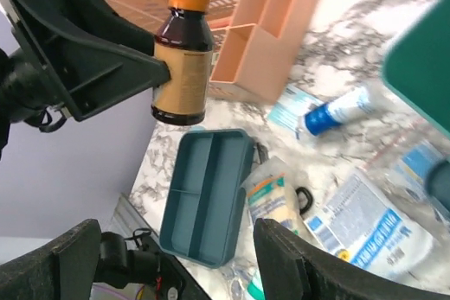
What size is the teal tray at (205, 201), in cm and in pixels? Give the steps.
Real size ≈ 21.7 cm
Edge pixels: (193, 260), (221, 131)
Size in pixels = √((221 − 193)² + (260 − 131)²) = 132 px
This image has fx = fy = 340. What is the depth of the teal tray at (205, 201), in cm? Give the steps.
Distance from the camera = focal length × real size / size in pixels = 340 × 21.7 / 132 = 55.9 cm
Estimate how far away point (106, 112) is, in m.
0.81
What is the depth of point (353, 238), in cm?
34.9
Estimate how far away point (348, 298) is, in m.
0.06
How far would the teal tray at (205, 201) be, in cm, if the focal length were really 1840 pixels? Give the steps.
Distance from the camera = focal length × real size / size in pixels = 1840 × 21.7 / 132 = 302.5 cm
